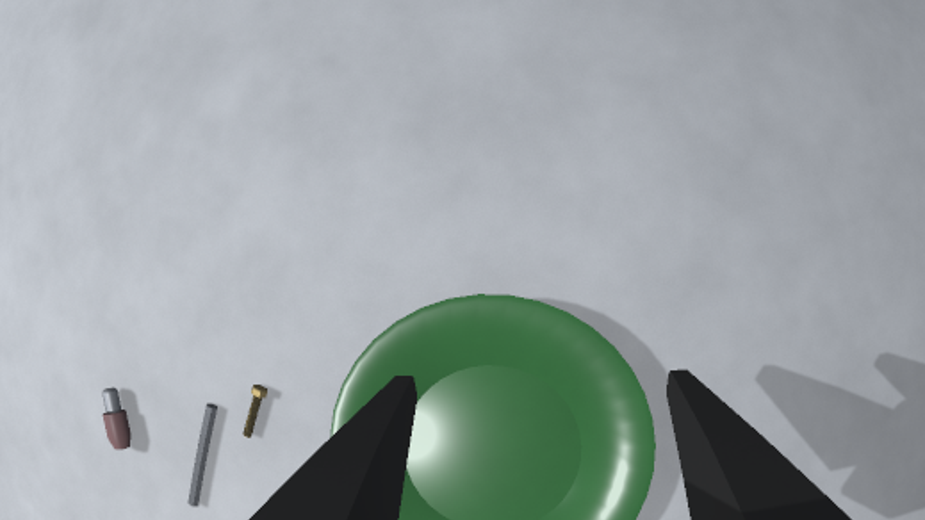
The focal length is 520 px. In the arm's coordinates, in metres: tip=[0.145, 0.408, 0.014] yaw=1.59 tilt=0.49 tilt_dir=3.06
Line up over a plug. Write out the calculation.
Plug: pixel (116, 421)
Spot straight below the gripper: (527, 337)
Gap right in the image ≈ -0.233 m
Gap up in the image ≈ -0.051 m
Image right, in the arm's axes = (cos(yaw), sin(yaw)) = (cos(1.59), sin(1.59)) = (-0.019, 1.000)
Image up, in the arm's axes = (-sin(yaw), cos(yaw)) = (-1.000, -0.019)
Move = gap right · image right + gap up · image up = -0.233 · (-0.019, 1.000) + (-0.051) · (-1.000, -0.019) = (0.055, -0.232) m
Target = tip + move = (0.145, 0.408) + (0.055, -0.232) = (0.200, 0.176) m
Length of the move = √(0.055² + (-0.232)²) = 0.238 m
Lined up before the move (within 0.02 m)? 0.238 ≥ 0.02, so no
